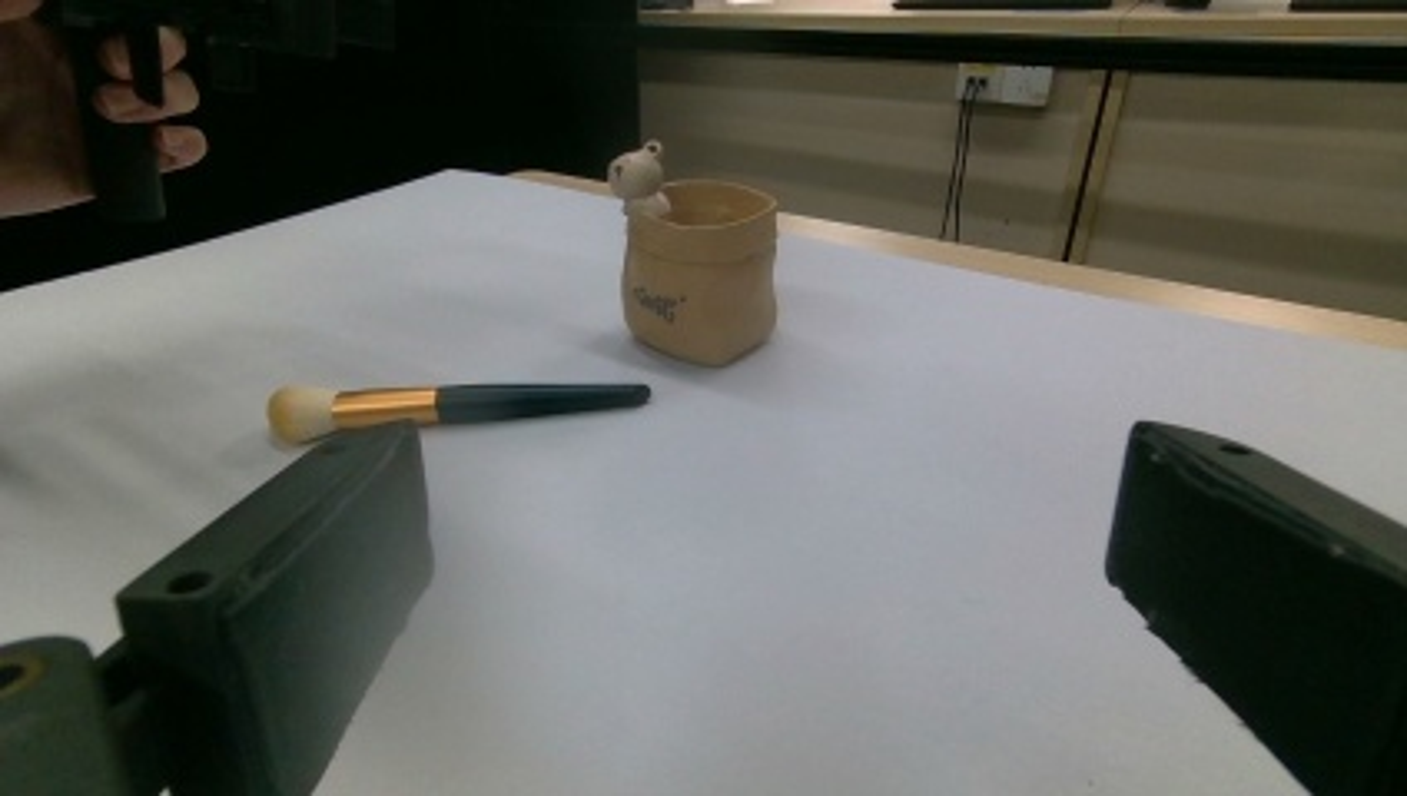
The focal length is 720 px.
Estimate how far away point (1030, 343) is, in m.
0.39
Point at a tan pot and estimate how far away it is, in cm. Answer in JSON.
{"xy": [701, 253], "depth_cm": 33.9}
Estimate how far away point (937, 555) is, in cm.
25.3
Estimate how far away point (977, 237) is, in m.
1.54
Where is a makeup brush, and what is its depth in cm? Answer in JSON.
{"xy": [310, 409], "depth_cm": 31.7}
